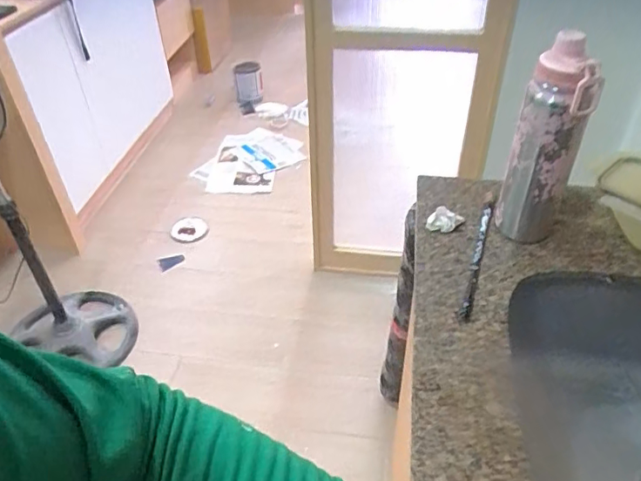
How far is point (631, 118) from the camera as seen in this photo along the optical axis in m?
1.398

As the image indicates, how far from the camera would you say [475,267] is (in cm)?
71.1

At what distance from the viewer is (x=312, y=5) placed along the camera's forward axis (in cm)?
138.6

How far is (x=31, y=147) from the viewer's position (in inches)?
69.07

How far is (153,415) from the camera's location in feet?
0.980

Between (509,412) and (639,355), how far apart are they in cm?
38.7

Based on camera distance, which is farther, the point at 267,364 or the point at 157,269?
the point at 157,269

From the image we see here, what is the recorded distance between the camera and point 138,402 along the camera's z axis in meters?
0.297

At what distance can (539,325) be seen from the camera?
2.651 feet

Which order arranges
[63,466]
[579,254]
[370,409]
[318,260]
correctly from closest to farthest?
[63,466]
[579,254]
[370,409]
[318,260]

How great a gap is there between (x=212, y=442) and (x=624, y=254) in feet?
2.148

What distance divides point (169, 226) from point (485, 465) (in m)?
1.986

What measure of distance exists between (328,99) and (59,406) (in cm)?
124.2

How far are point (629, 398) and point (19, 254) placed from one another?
1630mm

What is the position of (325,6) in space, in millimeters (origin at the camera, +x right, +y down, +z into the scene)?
(13, -652, 1482)

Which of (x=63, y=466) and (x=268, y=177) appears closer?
(x=63, y=466)

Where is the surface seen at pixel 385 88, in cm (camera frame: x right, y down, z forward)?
(33.4, -78.1, 273.5)

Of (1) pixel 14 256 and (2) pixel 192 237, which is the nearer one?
(1) pixel 14 256

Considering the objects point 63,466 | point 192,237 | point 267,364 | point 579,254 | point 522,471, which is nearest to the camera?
point 63,466

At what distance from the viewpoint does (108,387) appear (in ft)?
0.953

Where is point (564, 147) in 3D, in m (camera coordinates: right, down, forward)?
(0.301, -0.114, 0.655)

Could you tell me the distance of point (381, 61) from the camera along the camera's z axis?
2.488 m

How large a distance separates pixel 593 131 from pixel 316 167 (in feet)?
2.612
